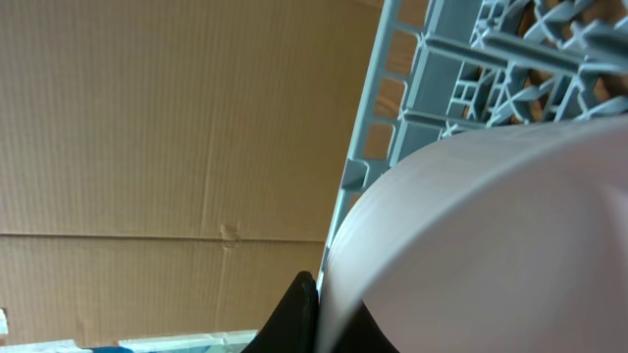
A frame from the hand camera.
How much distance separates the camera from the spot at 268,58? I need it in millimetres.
~427 millimetres
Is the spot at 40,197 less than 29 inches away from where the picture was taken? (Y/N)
Y
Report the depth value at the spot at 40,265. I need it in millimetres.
~447 millimetres
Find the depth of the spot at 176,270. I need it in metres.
~0.511 metres
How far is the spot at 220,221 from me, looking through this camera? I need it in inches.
~19.6 inches
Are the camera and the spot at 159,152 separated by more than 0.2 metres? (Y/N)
Y
